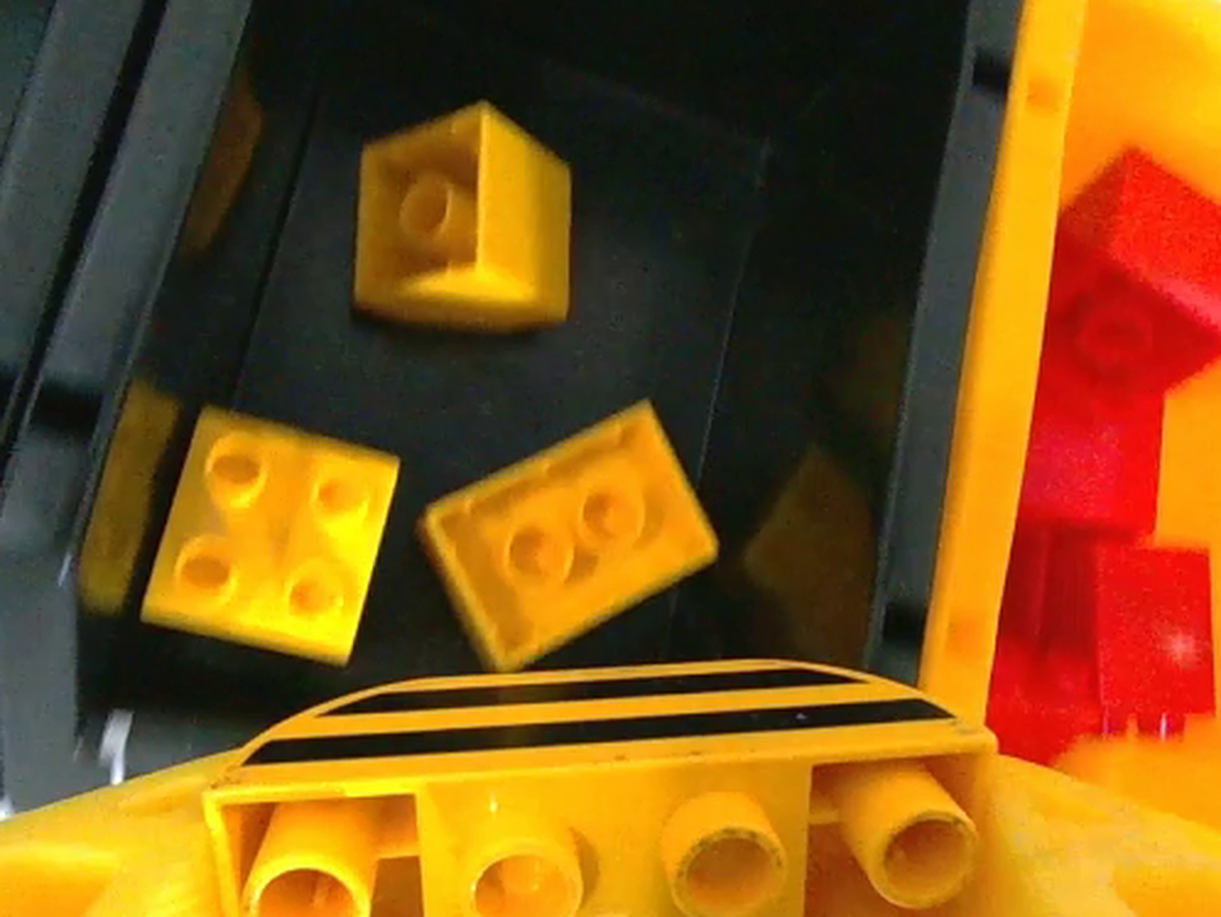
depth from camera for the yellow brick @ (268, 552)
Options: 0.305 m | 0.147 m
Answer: 0.147 m
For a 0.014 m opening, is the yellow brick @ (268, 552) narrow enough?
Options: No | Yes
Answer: No
